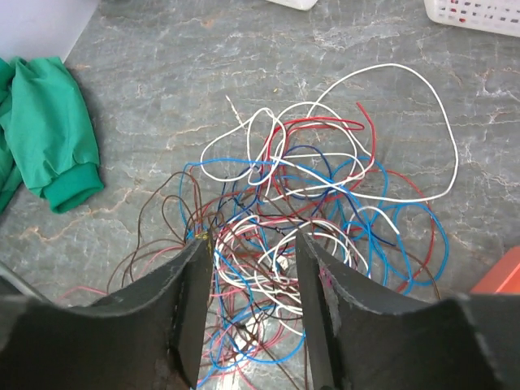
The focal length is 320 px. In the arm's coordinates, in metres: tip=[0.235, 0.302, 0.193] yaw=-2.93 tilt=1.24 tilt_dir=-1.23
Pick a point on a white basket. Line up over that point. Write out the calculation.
White basket: pixel (486, 15)
Spot straight below the gripper: (317, 277)
Error right in the image ~ 0.180 m
Error up in the image ~ 0.228 m
Image right, in the arm's axes = (cos(yaw), sin(yaw)) = (cos(-2.93), sin(-2.93)) = (-0.978, -0.210)
Image up, in the arm's axes = (-sin(yaw), cos(yaw)) = (0.210, -0.978)
Move = error right * image right + error up * image up = 0.180 * (-0.978, -0.210) + 0.228 * (0.210, -0.978) = (-0.128, -0.261) m
New position = tip + move = (0.235, 0.302) + (-0.128, -0.261) = (0.107, 0.041) m
Distance to move = sqrt((-0.128)**2 + (-0.261)**2) = 0.291 m
Lined up before moving (within 0.02 m)? 0.291 >= 0.02, so no
